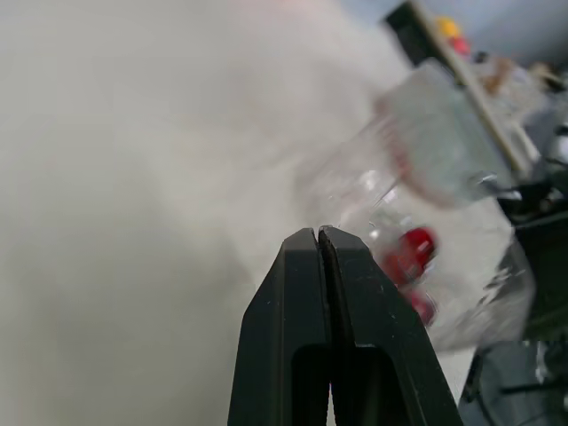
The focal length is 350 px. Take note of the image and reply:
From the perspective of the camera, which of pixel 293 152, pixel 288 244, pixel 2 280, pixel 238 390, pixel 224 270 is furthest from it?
pixel 293 152

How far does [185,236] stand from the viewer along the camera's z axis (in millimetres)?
155

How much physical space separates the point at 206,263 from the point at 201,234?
14 millimetres

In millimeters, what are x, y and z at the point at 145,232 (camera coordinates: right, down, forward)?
(-57, 8, 143)

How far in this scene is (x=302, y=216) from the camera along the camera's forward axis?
222 mm

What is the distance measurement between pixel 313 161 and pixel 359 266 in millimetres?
193

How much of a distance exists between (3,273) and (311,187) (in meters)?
0.177

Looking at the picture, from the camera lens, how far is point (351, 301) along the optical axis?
6.3cm

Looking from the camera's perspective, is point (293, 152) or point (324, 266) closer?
point (324, 266)

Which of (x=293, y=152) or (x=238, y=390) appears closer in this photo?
(x=238, y=390)

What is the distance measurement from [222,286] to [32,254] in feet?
0.236

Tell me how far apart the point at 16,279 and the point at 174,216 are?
0.063m

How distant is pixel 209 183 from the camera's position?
0.589 feet

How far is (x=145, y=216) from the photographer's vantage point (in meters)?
0.146

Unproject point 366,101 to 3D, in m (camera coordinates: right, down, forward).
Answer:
(0.093, -0.128, 0.395)

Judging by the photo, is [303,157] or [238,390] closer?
[238,390]

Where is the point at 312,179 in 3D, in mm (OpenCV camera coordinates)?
(20, -24, 248)

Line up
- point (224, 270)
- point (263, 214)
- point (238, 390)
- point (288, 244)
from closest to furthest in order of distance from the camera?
point (238, 390) → point (288, 244) → point (224, 270) → point (263, 214)

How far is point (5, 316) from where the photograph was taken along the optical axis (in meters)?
0.101

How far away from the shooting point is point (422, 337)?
0.061m

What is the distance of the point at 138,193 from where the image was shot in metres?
0.148

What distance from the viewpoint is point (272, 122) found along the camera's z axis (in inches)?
9.73

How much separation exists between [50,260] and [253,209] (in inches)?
4.00
